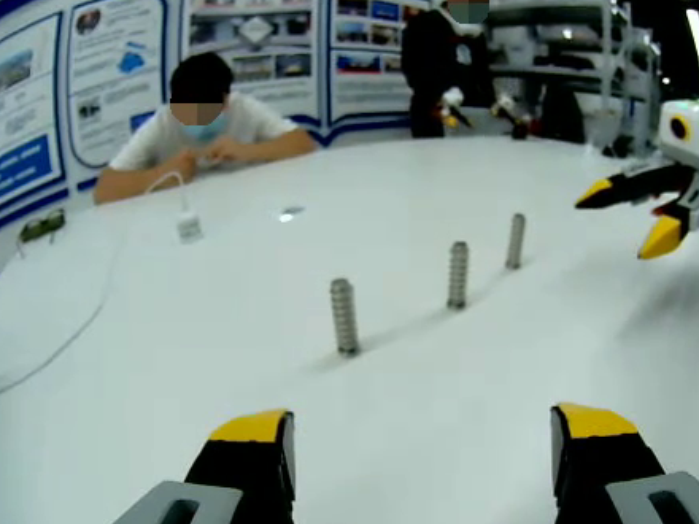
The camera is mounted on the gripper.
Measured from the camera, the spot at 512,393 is 18.2 cm away.
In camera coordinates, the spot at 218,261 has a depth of 39.2 cm.
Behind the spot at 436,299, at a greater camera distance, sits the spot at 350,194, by 31.3 cm.
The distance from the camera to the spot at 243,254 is 40.2 cm.
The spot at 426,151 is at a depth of 100.6 cm.
